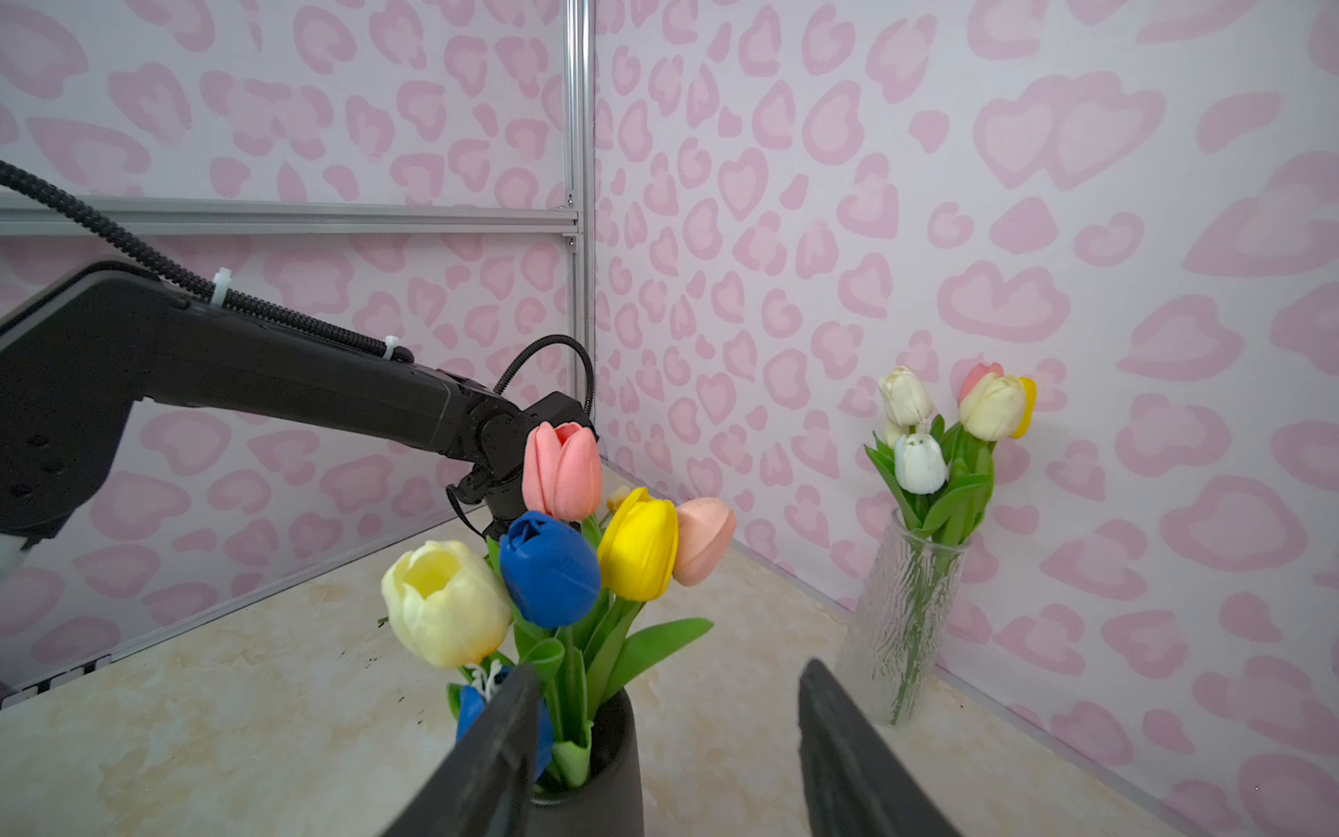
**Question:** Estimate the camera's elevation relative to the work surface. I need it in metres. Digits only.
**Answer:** 0.432

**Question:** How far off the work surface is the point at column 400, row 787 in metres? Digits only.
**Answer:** 0.000

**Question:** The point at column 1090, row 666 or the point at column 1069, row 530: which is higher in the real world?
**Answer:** point at column 1069, row 530

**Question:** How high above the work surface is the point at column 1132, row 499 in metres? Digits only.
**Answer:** 0.236

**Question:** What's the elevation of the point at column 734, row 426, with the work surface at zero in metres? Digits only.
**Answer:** 0.152

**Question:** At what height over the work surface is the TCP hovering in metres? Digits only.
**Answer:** 0.347

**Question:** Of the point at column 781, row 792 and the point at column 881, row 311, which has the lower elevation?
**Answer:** point at column 781, row 792

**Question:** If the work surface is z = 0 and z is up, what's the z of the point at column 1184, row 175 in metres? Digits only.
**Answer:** 0.467

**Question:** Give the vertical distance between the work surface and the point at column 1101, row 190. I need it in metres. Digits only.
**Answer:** 0.455

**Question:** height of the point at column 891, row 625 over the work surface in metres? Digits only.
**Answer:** 0.104

